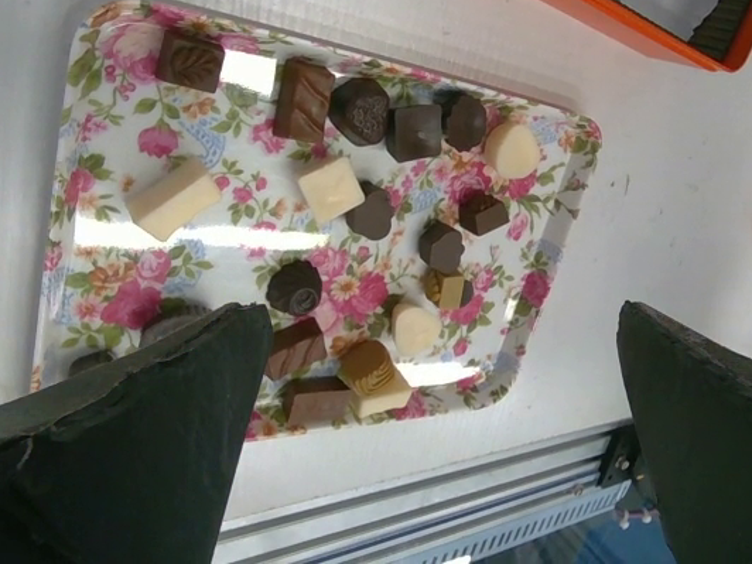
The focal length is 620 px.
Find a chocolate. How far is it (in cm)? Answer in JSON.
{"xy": [358, 98], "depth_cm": 28.8}
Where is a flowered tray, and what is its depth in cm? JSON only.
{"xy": [137, 122], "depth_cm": 25.4}
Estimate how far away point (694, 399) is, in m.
0.10
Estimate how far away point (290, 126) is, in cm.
27.7
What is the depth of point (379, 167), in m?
0.33
